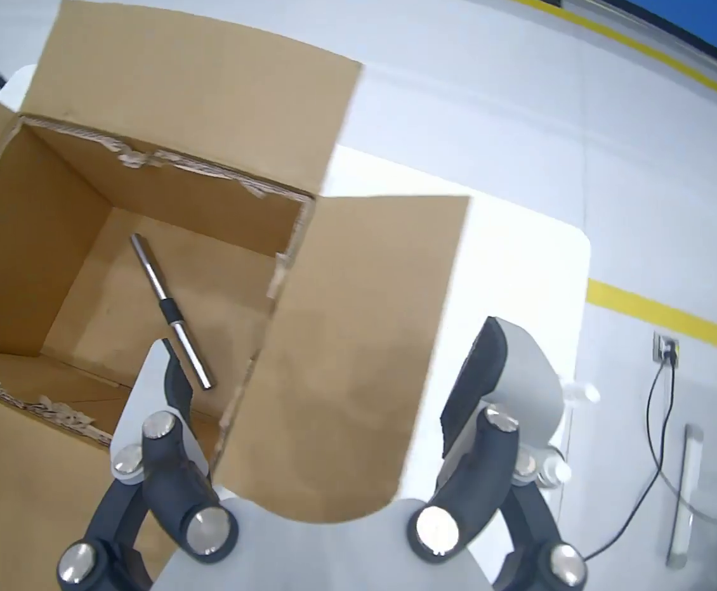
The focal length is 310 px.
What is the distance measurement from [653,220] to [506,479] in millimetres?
1730

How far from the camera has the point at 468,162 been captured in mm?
1228

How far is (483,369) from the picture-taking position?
9.1 cm

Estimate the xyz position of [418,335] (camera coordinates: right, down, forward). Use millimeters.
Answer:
(37, 26, 197)

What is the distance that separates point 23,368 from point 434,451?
44.8cm

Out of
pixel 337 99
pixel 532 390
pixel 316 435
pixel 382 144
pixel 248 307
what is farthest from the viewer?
pixel 382 144

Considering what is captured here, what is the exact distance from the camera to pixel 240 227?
33.9 cm

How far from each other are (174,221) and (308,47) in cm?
25.4

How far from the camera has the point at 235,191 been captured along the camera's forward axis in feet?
0.894

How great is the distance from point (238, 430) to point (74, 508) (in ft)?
0.366

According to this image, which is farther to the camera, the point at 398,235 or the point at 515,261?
the point at 515,261

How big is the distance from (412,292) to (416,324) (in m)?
0.021

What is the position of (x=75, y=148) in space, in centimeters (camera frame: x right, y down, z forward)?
(-27.7, -14.5, 27.3)

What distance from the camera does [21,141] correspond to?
0.256 metres

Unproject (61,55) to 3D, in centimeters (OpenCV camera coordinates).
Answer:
(-27.8, -22.8, 24.9)

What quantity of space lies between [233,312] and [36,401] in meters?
0.194

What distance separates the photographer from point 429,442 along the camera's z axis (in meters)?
0.366

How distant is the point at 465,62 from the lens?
139.7cm

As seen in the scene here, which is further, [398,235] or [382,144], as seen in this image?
[382,144]

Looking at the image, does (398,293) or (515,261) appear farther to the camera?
(515,261)

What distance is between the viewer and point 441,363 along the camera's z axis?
1.288ft

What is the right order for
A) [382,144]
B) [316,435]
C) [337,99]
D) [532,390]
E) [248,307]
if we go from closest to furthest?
[532,390]
[316,435]
[337,99]
[248,307]
[382,144]

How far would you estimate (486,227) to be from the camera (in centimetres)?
45.3
